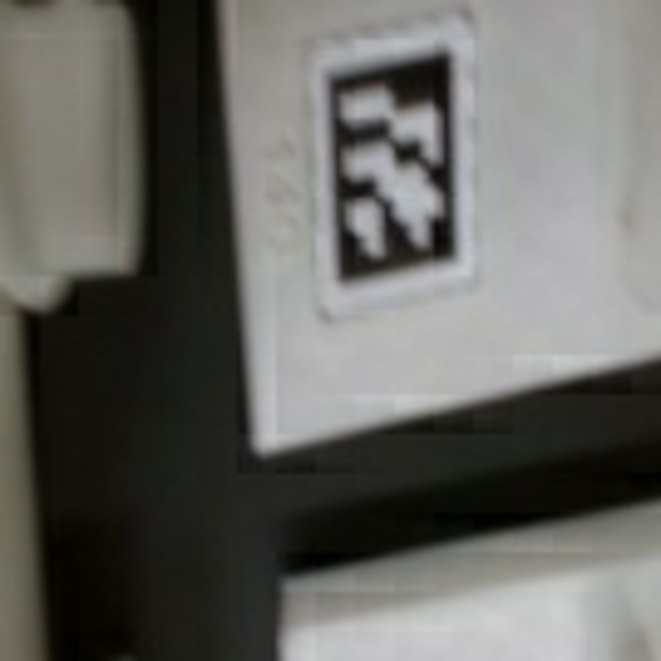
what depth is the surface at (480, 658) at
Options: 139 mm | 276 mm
139 mm
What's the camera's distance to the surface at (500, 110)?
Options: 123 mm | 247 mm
123 mm
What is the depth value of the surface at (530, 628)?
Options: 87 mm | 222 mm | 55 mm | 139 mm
139 mm
